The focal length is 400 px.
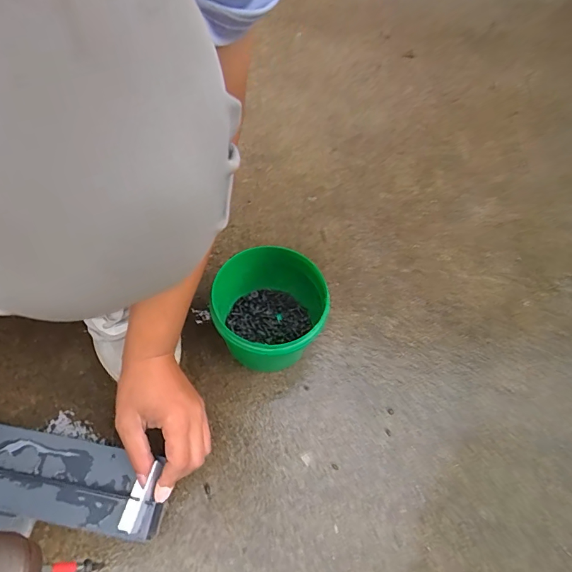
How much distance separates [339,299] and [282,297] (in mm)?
81

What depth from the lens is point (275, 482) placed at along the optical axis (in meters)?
0.44

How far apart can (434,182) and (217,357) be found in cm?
47.0

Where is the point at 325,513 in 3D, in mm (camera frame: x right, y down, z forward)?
(42, 248, 429)

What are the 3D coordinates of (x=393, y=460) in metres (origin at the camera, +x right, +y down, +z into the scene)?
(0.124, 0.203, 0.464)

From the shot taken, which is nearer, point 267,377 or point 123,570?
point 123,570

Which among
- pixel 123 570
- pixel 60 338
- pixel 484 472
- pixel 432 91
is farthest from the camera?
pixel 432 91

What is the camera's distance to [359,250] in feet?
2.03

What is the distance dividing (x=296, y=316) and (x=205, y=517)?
0.846 feet

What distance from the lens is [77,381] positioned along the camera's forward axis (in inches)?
19.32

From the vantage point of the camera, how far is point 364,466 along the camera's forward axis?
458 mm

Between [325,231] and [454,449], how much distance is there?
13.56 inches

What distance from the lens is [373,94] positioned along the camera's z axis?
82.5 cm

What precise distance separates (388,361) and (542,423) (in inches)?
7.69

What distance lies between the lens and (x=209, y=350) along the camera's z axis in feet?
1.70

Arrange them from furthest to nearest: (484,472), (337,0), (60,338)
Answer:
(337,0) → (60,338) → (484,472)

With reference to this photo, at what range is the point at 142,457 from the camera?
0.38m

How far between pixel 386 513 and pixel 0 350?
509 millimetres

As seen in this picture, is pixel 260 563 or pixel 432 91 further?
pixel 432 91

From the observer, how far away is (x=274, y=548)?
409 millimetres

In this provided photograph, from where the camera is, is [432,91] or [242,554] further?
[432,91]

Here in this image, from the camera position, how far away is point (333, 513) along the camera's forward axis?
43.0cm

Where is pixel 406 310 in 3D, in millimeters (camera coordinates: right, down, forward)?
(168, 36, 573)
